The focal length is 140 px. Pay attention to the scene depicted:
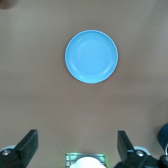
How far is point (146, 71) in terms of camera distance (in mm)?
536

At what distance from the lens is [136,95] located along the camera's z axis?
1.862 feet

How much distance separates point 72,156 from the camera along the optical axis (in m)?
0.678

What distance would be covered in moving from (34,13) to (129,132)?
2.088 feet

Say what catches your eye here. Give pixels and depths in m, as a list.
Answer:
- light blue plate (91, 57): 0.530 m

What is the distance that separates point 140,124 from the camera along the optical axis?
605 millimetres

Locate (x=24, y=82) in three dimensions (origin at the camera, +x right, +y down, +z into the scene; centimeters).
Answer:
(-25.2, -0.7, 58.1)

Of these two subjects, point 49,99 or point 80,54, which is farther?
point 49,99

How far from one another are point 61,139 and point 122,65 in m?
0.448

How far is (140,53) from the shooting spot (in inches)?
20.39

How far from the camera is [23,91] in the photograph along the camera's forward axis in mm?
594

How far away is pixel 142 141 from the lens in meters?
0.631

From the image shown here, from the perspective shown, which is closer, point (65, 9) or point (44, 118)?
point (65, 9)

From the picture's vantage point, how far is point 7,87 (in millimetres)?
592

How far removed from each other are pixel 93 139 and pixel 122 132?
0.551 m

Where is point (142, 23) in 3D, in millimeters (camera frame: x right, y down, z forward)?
(216, -223, 487)

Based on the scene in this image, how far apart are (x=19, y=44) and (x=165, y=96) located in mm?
637

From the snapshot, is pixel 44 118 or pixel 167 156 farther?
pixel 44 118
